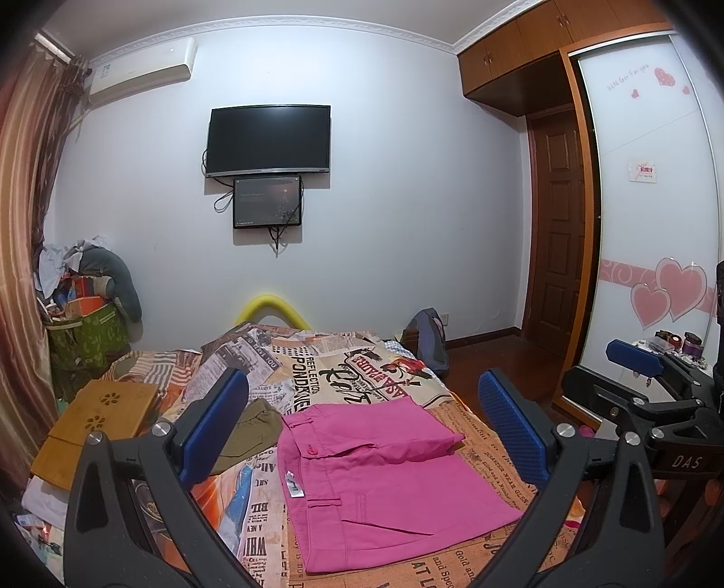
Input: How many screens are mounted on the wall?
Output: Two screens
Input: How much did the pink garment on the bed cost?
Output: The photo can't show its price
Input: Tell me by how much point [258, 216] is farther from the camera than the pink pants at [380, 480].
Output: approximately 108cm
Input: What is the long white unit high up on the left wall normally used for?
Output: It looks like an air conditioner, which is used to cool or heat a room.
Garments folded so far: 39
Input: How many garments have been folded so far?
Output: 39 garments
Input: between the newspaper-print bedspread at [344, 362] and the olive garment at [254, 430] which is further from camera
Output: the newspaper-print bedspread
